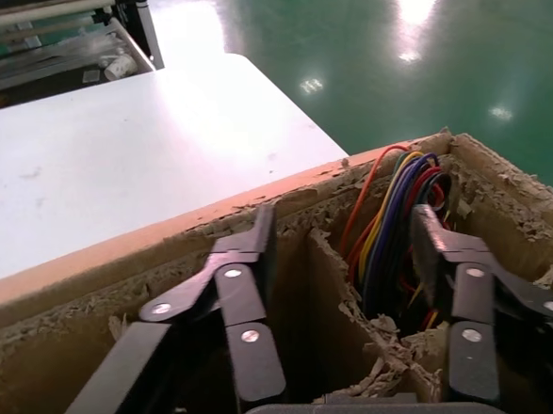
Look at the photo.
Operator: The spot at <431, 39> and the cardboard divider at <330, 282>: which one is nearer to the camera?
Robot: the cardboard divider at <330, 282>
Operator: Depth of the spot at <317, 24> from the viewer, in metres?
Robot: 2.498 m
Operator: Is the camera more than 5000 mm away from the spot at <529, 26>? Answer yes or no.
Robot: no
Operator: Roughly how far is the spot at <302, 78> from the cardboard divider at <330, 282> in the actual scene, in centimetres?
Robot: 199.4 cm
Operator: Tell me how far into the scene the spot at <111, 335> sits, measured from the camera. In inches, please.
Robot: 7.2 in
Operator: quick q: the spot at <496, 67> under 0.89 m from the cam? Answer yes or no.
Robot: no
